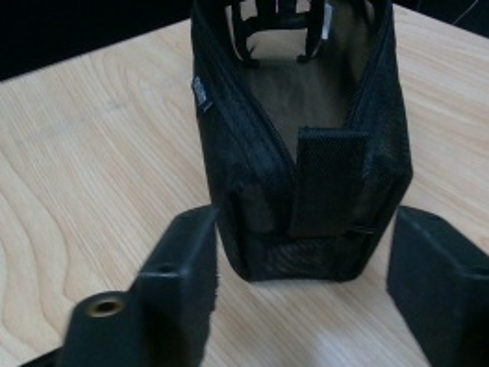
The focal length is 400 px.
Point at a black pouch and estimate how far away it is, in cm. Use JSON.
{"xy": [345, 156], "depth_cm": 11.3}
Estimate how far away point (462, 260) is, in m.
0.075
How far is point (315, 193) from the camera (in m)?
0.123
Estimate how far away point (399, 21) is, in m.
0.348
